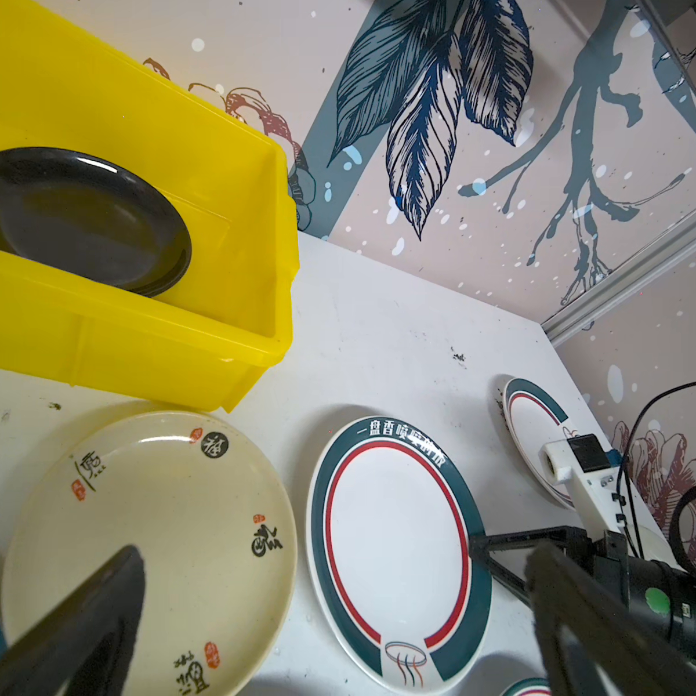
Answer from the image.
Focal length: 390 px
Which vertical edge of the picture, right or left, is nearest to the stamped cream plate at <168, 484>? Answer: left
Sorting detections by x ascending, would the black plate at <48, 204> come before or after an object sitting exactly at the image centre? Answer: before
